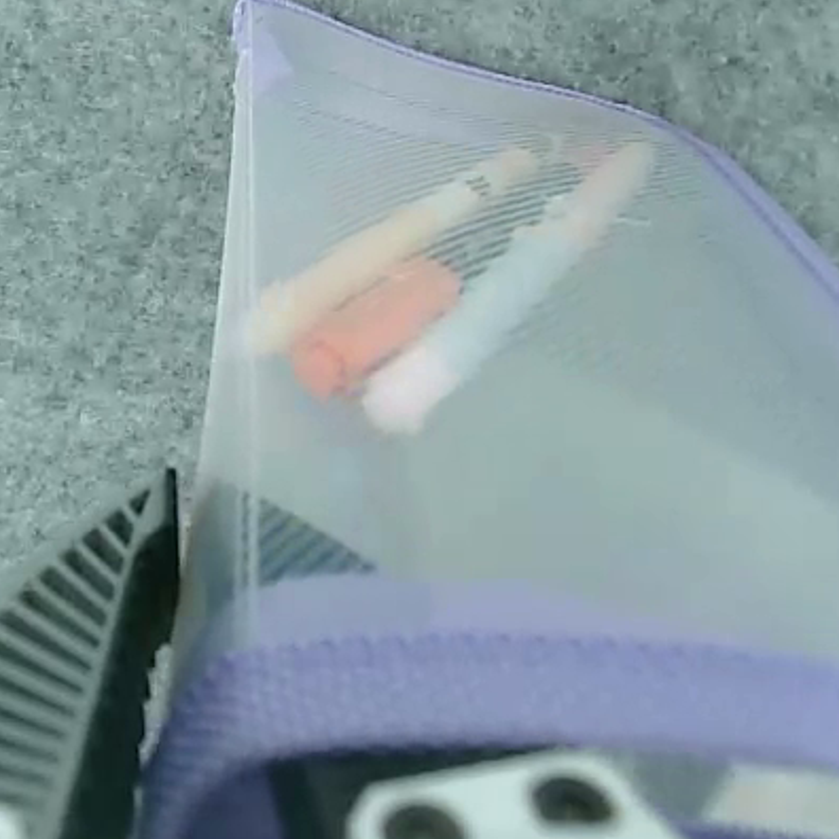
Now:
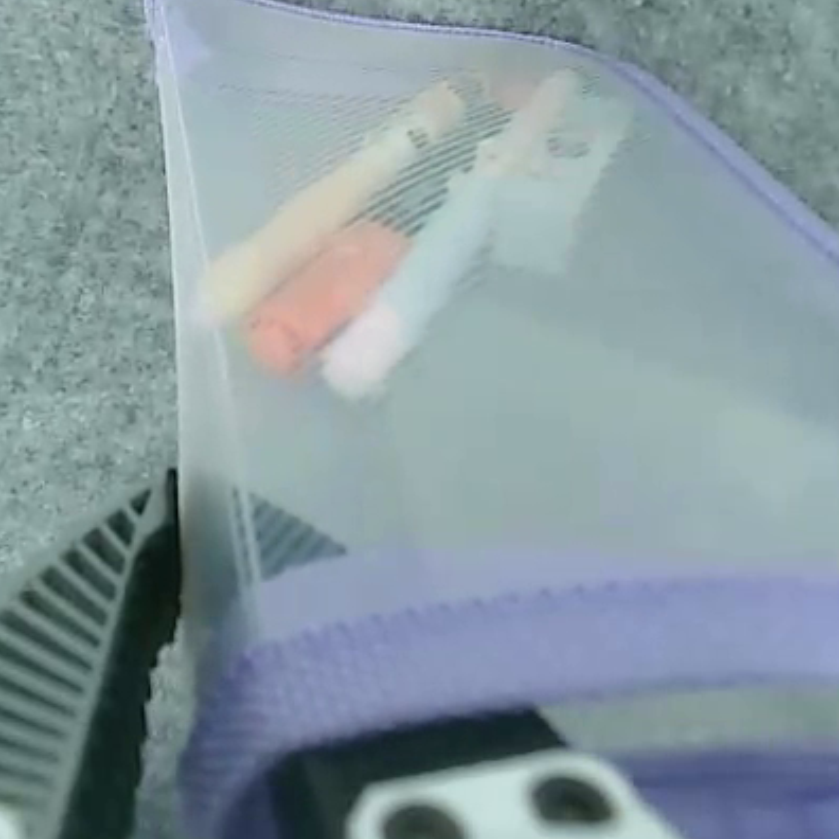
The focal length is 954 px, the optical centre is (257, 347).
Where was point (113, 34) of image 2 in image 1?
[207, 42]
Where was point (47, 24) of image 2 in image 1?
[143, 26]
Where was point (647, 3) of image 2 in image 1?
[732, 61]
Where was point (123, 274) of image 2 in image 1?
[194, 279]
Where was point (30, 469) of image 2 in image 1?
[84, 464]
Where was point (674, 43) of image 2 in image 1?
[755, 103]
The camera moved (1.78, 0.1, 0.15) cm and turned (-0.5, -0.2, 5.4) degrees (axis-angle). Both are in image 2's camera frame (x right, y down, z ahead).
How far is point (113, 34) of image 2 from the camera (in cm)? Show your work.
Match in image 1: (207, 42)
Lens distortion: small
With the camera's turn undone = (207, 42) rotated by (0.5, 0.2, -5.4) degrees = (181, 39)
Parallax in x = 181 - 113 = 68 px
Pixels from centre = 181 - 257 = -76 px
Depth = (focal length * move right - pixels from centre * move ahead) / parallax = (954 * 1.78 - (-76) * 0.15) / 68 = (1698.12 - (-11.4)) / 68 = 1709.52 / 68 = 25.1 cm
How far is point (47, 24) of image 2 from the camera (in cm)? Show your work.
Match in image 1: (143, 26)
Lens distortion: small
With the camera's turn undone = (143, 26) rotated by (0.5, 0.2, -5.4) degrees = (116, 29)
Parallax in x = 116 - 47 = 69 px
Pixels from centre = 116 - 257 = -141 px
Depth = (focal length * move right - pixels from centre * move ahead) / parallax = (954 * 1.78 - (-141) * 0.15) / 69 = (1698.12 - (-21.15)) / 69 = 1719.27 / 69 = 24.9 cm
